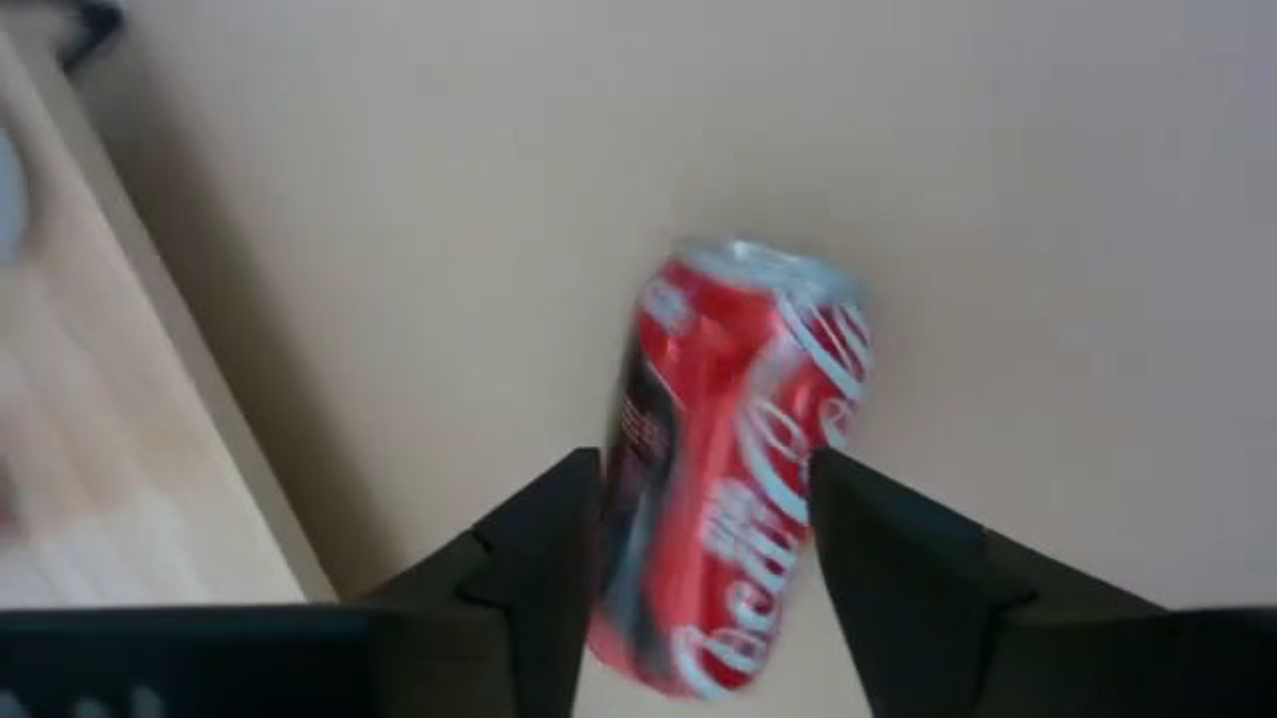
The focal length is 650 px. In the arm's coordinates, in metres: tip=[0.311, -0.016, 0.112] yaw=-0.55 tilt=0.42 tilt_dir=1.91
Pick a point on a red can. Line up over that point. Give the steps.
Red can: pixel (747, 358)
Where the gripper would land: (742, 437)
Offset right in the image: about 0.000 m
Offset up in the image: about 0.017 m
Image right, in the arm's axes = (cos(yaw), sin(yaw)) = (cos(-0.55), sin(-0.55)) = (0.853, -0.523)
Image up, in the arm's axes = (-sin(yaw), cos(yaw)) = (0.523, 0.853)
Move = offset right * image right + offset up * image up = 0.000 * (0.853, -0.523) + 0.017 * (0.523, 0.853) = (0.009, 0.015) m
Target = tip + move = (0.311, -0.016) + (0.009, 0.015) = (0.320, -0.001) m
Length of the move = sqrt(0.009^2 + 0.015^2) = 0.017 m
Lined up to begin with (within 0.02 m)? 0.017 < 0.02, so yes
